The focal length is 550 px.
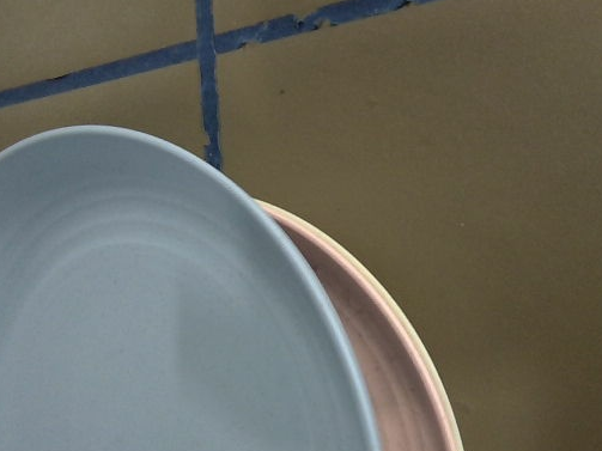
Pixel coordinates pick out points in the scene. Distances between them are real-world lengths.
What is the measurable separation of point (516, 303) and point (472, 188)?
0.047m

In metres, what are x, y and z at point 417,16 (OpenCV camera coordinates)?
(0.048, -0.088, 0.227)

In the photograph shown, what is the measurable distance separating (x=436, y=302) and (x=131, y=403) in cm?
11.8

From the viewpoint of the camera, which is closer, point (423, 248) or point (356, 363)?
point (356, 363)

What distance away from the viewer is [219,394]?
0.607 ft

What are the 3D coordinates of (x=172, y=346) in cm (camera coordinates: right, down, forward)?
(-4.3, 4.1, 19.3)

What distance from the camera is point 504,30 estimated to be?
21.2cm

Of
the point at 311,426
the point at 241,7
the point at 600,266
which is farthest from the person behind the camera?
the point at 241,7

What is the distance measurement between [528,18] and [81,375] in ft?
0.710

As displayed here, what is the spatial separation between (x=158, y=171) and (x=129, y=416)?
87 millimetres

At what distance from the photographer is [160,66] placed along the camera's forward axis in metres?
0.281

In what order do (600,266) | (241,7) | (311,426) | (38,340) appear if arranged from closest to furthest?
1. (311,426)
2. (600,266)
3. (38,340)
4. (241,7)

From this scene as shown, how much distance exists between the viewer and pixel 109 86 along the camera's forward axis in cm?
29.6

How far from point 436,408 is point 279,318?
64mm

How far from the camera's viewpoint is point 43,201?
0.207m

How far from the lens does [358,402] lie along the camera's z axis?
0.172 meters

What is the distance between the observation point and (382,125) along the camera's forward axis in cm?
23.1

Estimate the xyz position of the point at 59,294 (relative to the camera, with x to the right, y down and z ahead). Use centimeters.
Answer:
(-9.1, 2.6, 21.5)

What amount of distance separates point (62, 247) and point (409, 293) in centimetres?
13.3

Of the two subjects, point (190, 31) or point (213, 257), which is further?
point (190, 31)

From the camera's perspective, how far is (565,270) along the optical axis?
20.2 centimetres

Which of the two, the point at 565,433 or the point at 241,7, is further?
the point at 241,7

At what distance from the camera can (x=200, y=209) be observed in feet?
0.634
